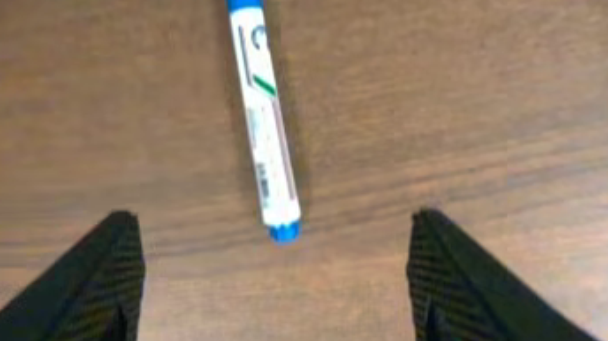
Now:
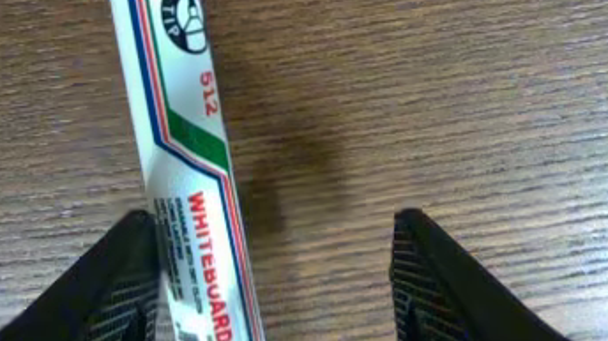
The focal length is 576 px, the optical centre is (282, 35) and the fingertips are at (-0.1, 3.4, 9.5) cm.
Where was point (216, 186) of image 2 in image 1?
[271, 103]
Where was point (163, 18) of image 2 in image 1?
[251, 39]
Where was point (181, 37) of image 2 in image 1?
[257, 46]
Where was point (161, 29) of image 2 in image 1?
[252, 42]
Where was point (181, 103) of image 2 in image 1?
[259, 69]
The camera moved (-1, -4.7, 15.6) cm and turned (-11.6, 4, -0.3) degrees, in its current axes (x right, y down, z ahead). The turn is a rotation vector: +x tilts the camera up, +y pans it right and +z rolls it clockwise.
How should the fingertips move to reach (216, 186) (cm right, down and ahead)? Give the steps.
Same point in image 1: (271, 103)
Lens distortion: small
With the camera's turn undone = (271, 103) rotated by (11.6, -4, 0.3) degrees = (231, -14)
Shift in y = -14 - 186 = -200 px
Pixels from centre = -14 - 35 = -49 px
Depth = (focal length · move down - pixels from centre · move ahead) / shift = (576 · (-4.7) - (-49) · 15.6) / (-200) = (-2707.2 - (-764.4)) / (-200) = -1942.8 / (-200) = 9.7 cm
Right of the camera = (x - centre x) · depth / focal length = (216 - 282) · 9.7 / 576 = -1.1 cm
Down from the camera = (y - centre y) · depth / focal length = (186 - 35) · 9.7 / 576 = 2.5 cm
Offset = (right, down, depth) - fingertips = (-1.1, 2.5, 9.7) - (-0.1, 3.4, 9.5) = (-1.0, -0.9, 0.2) cm
Between the fingers? maybe
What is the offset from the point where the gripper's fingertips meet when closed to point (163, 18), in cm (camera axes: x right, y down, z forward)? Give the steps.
Same point in image 1: (251, 39)
Lens distortion: small
With the camera's turn undone = (251, 39) rotated by (11.6, -4, 0.3) degrees = (210, -80)
Shift in y = -80 - 18 = -98 px
Pixels from centre = -80 - 35 = -115 px
Depth = (focal length · move down - pixels from centre · move ahead) / shift = (576 · (-4.7) - (-115) · 15.6) / (-98) = (-2707.2 - (-1794)) / (-98) = -913.2 / (-98) = 9.3 cm
Right of the camera = (x - centre x) · depth / focal length = (163 - 282) · 9.3 / 576 = -1.9 cm
Down from the camera = (y - centre y) · depth / focal length = (18 - 35) · 9.3 / 576 = -0.3 cm
Offset = (right, down, depth) - fingertips = (-1.9, -0.3, 9.3) - (-0.1, 3.4, 9.5) = (-1.8, -3.7, -0.2) cm
Between the fingers? no
